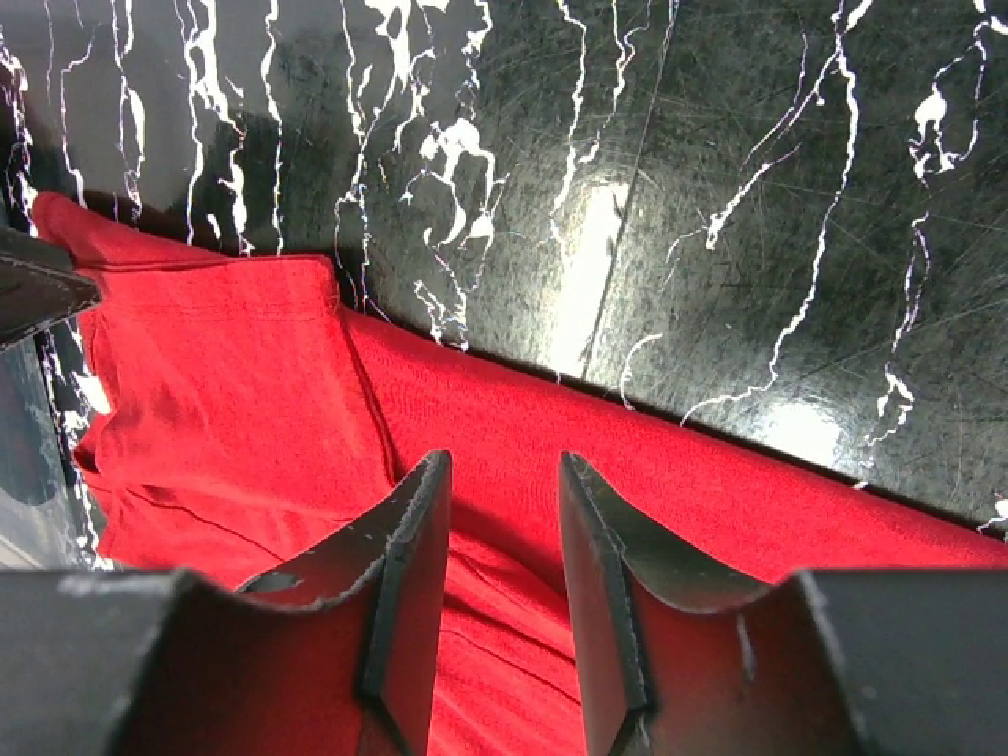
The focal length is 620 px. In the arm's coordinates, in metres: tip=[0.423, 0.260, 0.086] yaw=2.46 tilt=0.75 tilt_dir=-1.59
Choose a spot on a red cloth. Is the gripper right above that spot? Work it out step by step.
Red cloth: at (271, 408)
Where the gripper would land: (612, 384)
Offset right in the image ≈ -0.153 m
Offset up in the image ≈ -0.029 m
Image right, in the arm's axes = (cos(yaw), sin(yaw)) = (cos(2.46), sin(2.46)) = (-0.777, 0.630)
Image up, in the arm's axes = (-sin(yaw), cos(yaw)) = (-0.630, -0.777)
Move = offset right · image right + offset up · image up = -0.153 · (-0.777, 0.630) + (-0.029) · (-0.630, -0.777) = (0.137, -0.074) m
Target = tip + move = (0.423, 0.260) + (0.137, -0.074) = (0.560, 0.186) m
Length of the move = √(0.137² + (-0.074)²) = 0.156 m
Lined up (within 0.02 m)? 0.156 ≥ 0.02, so no
